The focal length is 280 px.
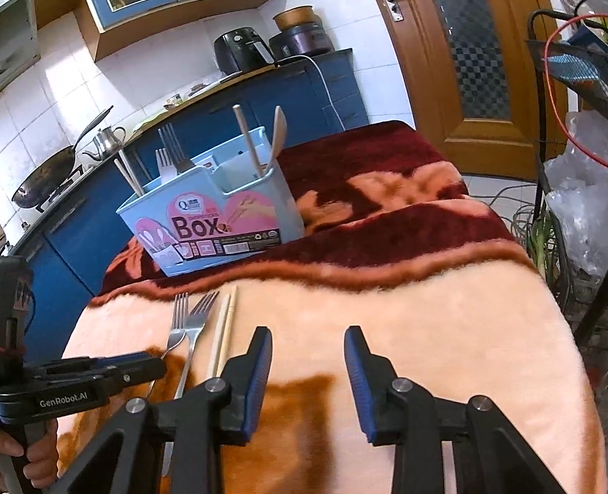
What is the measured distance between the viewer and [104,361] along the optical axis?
0.169m

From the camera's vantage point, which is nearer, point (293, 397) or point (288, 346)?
point (293, 397)

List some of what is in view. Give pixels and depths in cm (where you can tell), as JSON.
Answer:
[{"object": "chopsticks", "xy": [225, 330], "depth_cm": 20.3}, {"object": "blanket-covered table", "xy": [462, 321], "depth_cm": 13.9}, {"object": "wooden door", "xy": [462, 44]}, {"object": "wire rack", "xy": [595, 89]}]

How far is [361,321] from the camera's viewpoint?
16.8 cm

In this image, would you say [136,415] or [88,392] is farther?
[88,392]

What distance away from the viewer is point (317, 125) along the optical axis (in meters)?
1.215

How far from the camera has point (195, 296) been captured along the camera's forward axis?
25.4 centimetres

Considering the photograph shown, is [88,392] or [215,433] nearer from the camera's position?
[215,433]

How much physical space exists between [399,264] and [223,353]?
14.6 centimetres

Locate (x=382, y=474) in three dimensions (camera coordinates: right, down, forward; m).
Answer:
(0.037, 0.106, 0.091)

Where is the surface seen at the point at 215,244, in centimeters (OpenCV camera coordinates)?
(-9.1, -0.4, 27.3)

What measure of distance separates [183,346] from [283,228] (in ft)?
0.475

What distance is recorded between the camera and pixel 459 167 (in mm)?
1251

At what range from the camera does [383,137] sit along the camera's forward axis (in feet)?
1.350

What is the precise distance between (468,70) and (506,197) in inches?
24.73

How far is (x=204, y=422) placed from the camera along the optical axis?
5.8 centimetres

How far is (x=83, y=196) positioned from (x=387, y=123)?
2.655ft

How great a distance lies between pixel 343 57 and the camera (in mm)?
1233
